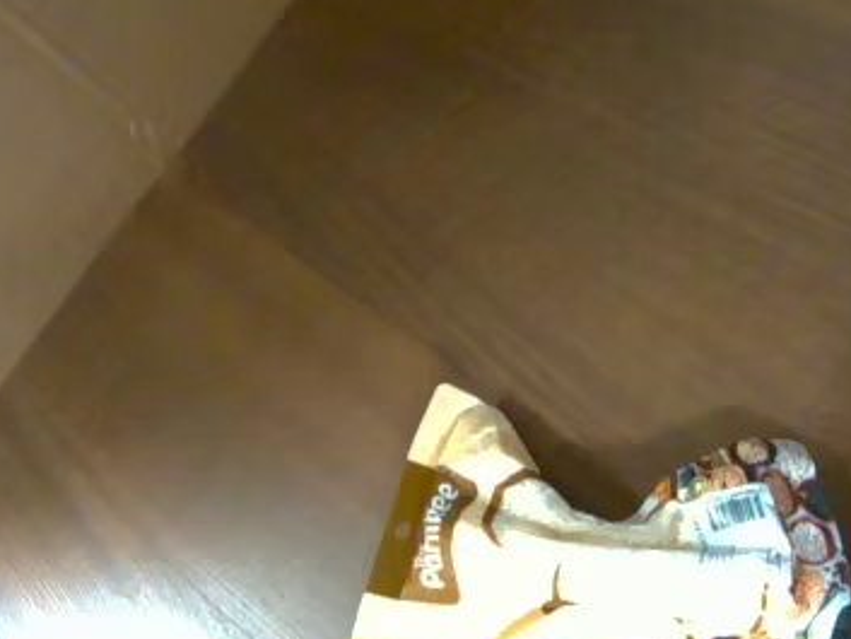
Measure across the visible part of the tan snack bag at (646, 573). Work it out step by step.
Actual size ≈ 20.6 cm
Edge pixels: (387, 532), (841, 605)
Size in the image = √((841 − 387)² + (605 − 532)²) = 460 px
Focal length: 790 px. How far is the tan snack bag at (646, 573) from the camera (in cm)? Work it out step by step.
Depth = focal length × actual size / size in the image = 790 × 20.6 / 460 = 35.4 cm
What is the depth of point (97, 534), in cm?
50.3
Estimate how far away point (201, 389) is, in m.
0.506
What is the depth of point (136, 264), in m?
0.560
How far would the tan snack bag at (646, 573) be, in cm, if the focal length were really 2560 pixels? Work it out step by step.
Depth = focal length × actual size / size in the image = 2560 × 20.6 / 460 = 114.6 cm
